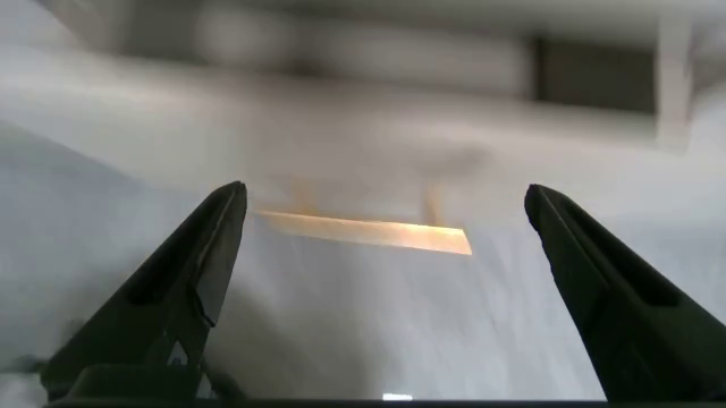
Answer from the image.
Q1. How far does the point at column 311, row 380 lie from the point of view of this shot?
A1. 32.1 cm

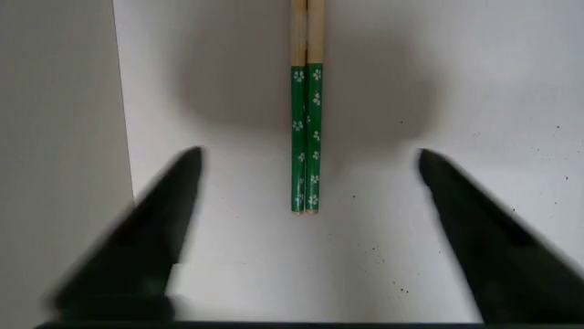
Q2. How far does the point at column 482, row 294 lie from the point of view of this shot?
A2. 8.8 cm

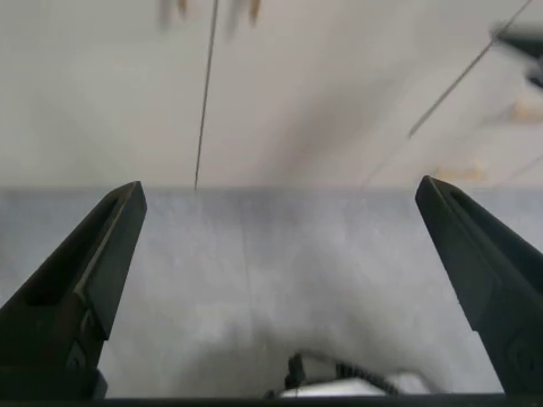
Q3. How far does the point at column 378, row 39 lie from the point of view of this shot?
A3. 50.2 cm

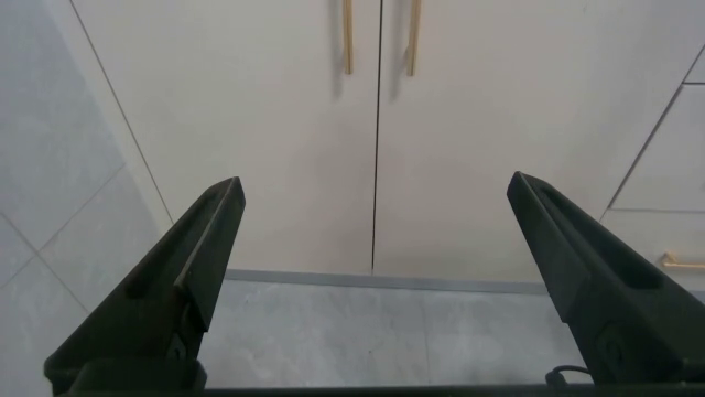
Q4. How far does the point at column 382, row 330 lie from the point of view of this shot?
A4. 78.9 cm

